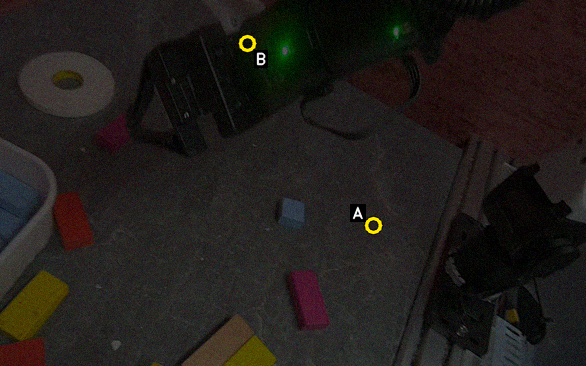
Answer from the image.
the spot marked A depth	53 cm
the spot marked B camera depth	25 cm
